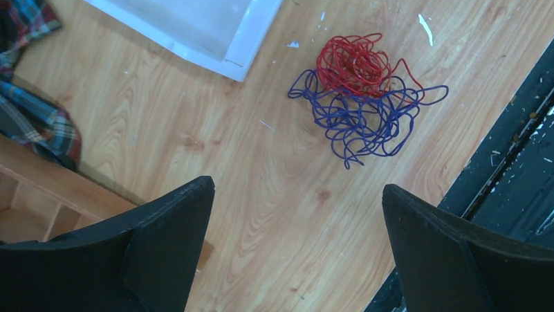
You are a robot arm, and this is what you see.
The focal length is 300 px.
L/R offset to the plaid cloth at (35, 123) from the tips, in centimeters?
32.6 centimeters to the left

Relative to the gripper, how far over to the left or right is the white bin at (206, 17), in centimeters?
10.7 centimeters to the left

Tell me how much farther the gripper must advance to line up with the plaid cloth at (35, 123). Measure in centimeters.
17.0 centimeters

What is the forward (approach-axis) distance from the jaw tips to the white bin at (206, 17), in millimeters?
242 millimeters

